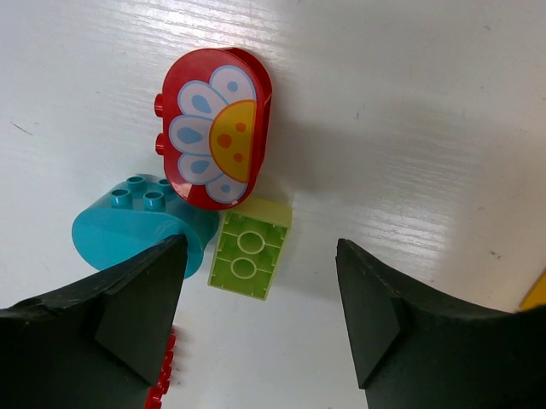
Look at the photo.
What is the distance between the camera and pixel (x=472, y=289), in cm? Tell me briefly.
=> Close to 18.7 centimetres.
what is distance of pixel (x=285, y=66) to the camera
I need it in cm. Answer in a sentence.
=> That's 14.5 centimetres.
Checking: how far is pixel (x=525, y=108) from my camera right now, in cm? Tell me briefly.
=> Somewhere near 14.3 centimetres.
